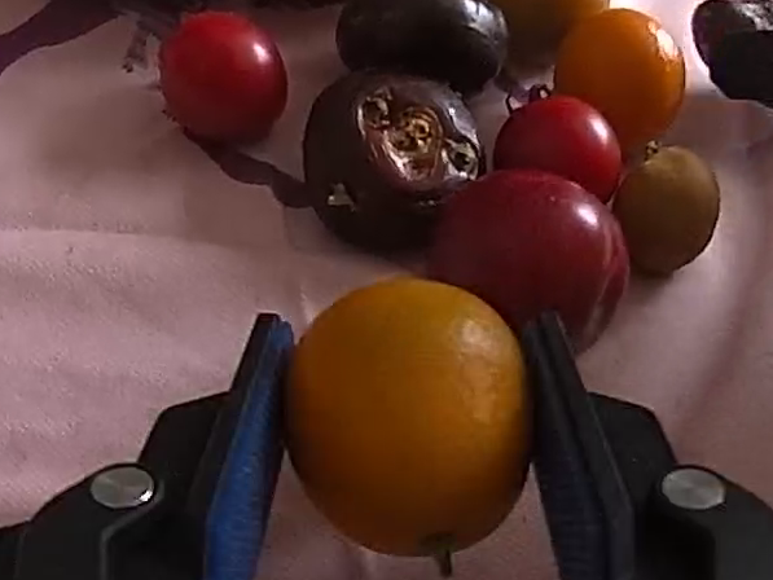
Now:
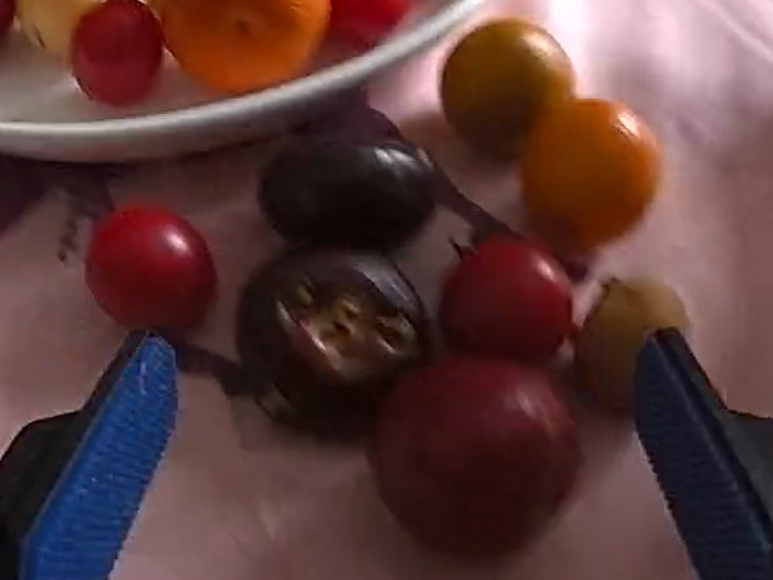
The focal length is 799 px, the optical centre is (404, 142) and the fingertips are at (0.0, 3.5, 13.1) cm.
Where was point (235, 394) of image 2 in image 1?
[289, 204]
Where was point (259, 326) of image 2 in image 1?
[329, 135]
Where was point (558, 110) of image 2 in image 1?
[597, 20]
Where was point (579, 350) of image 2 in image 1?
[619, 204]
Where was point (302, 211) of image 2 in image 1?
[380, 43]
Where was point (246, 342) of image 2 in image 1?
[313, 150]
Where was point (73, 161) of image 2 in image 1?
out of view
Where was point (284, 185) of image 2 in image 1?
[364, 20]
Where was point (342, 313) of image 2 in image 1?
[415, 129]
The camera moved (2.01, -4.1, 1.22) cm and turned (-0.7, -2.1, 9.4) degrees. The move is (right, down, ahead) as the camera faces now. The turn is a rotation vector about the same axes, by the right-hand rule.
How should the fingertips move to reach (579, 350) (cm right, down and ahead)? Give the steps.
Match in image 1: (619, 204)
Lens distortion: small
With the camera's turn undone = (619, 204) rotated by (0.7, 2.1, -9.4) degrees = (657, 156)
Parallax in y = 156 − 350 = -194 px
Pixels from centre = 156 − 142 = 14 px
Depth = (focal length × move down − pixels from centre × move ahead) / parallax = (799 × (-4.1) − 14 × 1.22) / (-194) = (-3275.9 − 17.08) / (-194) = -3292.98 / (-194) = 17.0 cm
Right of the camera ≈ 3.9 cm
Down from the camera ≈ 4.6 cm
Offset = (right, down, depth) − fingertips = (3.9, 4.6, 17.0) − (0.0, 3.5, 13.1) = (3.9, 1.1, 3.9) cm
Between the fingers? no
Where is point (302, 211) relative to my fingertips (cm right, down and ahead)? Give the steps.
Match in image 1: (380, 43)
Lens distortion: small
With the camera's turn undone = (380, 43) rotated by (0.7, 2.1, -9.4) degrees = (392, 36)
Parallax in y = 36 − 211 = -175 px
Pixels from centre = 36 − 142 = -106 px
Depth = (focal length × move down − pixels from centre × move ahead) / parallax = (799 × (-4.1) − (-106) × 1.22) / (-175) = (-3275.9 − (-129.32)) / (-175) = -3146.58 / (-175) = 18.0 cm
Right of the camera = (x − centre x) × depth / focal length = (302 − 404) × 18.0 / 799 = -2.3 cm
Down from the camera = (y − centre y) × depth / focal length = (211 − 142) × 18.0 / 799 = 1.6 cm
Offset = (right, down, depth) − fingertips = (-2.3, 1.6, 18.0) − (0.0, 3.5, 13.1) = (-2.3, -1.9, 4.9) cm
Between the fingers? no
